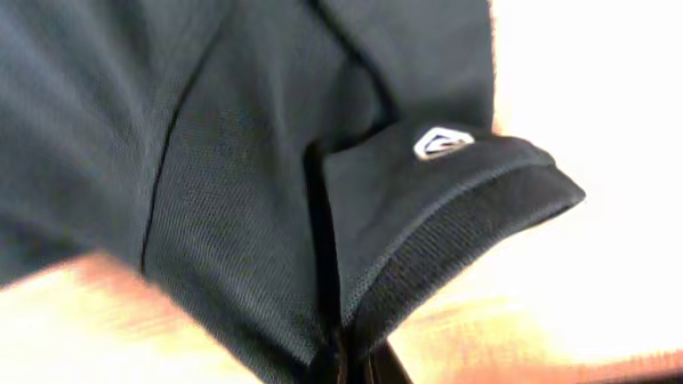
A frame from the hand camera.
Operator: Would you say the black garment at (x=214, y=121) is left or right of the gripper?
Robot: left
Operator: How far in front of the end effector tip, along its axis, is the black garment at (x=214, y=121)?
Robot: 10.6cm
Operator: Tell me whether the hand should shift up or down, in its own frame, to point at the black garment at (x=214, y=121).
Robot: up
